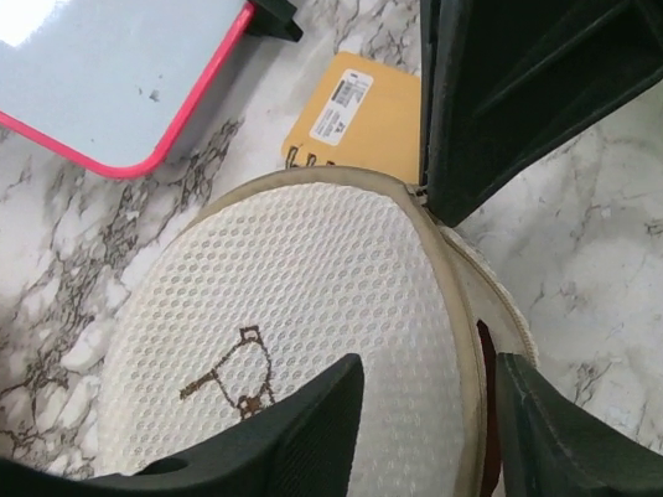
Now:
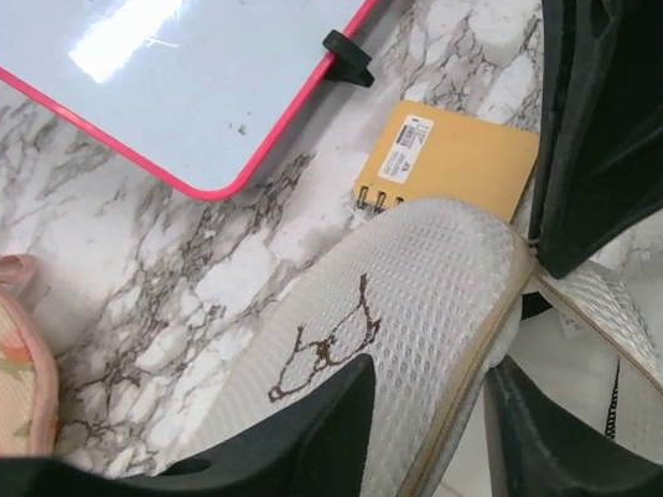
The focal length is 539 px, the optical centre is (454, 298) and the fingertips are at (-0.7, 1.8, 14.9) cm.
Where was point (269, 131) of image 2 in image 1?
[186, 97]
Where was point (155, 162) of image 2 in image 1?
[54, 138]
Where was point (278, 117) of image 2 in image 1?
[195, 79]
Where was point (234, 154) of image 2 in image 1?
[148, 124]
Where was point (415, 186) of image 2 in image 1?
[349, 149]
